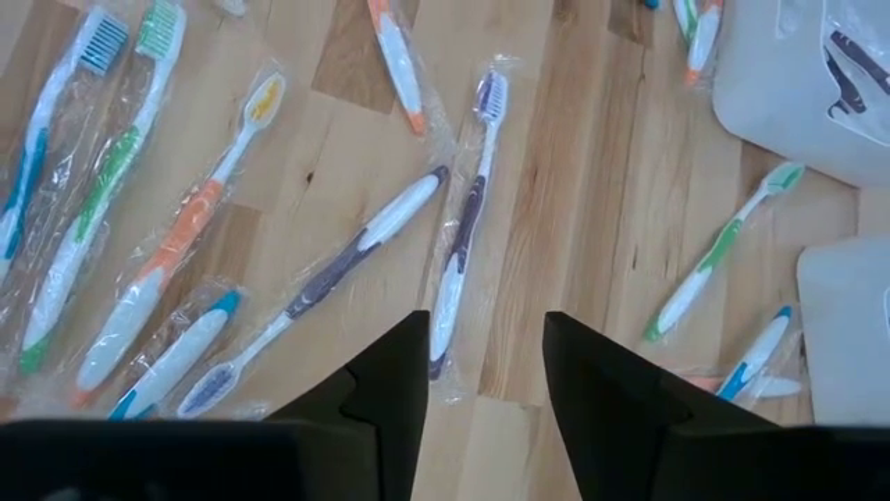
How far would the fingers have to move in a straight line to touch the purple-and-white toothbrush near (x=466, y=230) in m? Reply in plain English.
It's 0.160 meters.
